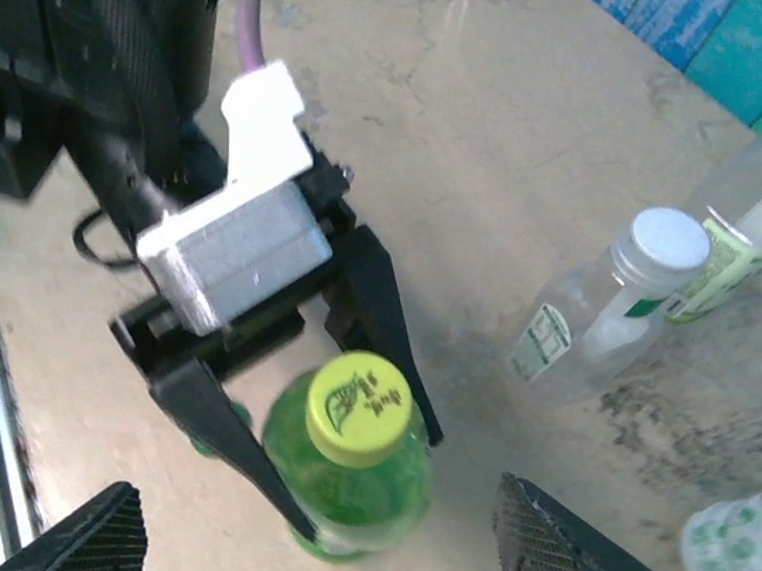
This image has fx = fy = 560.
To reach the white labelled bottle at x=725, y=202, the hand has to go right.
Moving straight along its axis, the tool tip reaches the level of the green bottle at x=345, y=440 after 5.0 centimetres.
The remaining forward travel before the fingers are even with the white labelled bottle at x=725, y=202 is 25.1 centimetres.
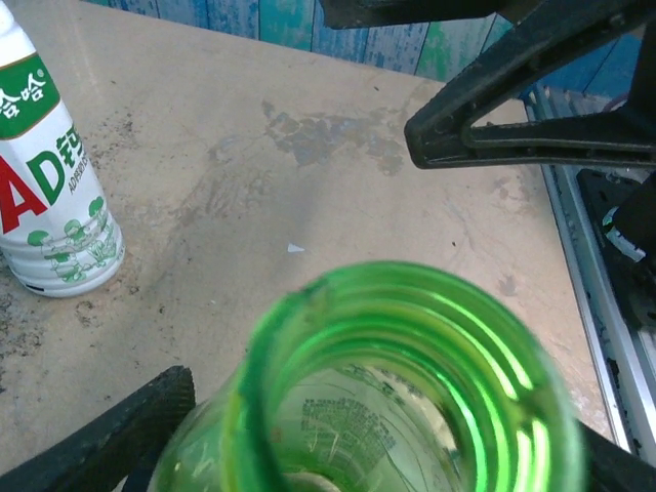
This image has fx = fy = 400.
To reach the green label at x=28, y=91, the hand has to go left.
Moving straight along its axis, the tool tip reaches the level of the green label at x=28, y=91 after 11.7 centimetres.
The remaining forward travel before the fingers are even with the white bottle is 13.3 centimetres.
